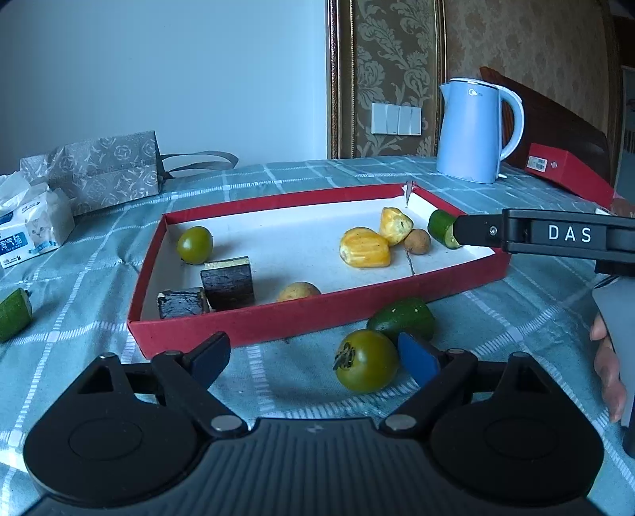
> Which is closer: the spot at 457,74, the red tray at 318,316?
That's the red tray at 318,316.
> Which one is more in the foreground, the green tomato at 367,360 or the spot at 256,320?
The green tomato at 367,360 sits closer.
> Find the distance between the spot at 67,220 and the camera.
It's about 0.344 m away.
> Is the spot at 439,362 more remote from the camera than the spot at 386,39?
no
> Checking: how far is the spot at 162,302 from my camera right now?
The spot at 162,302 sits about 0.164 m away.
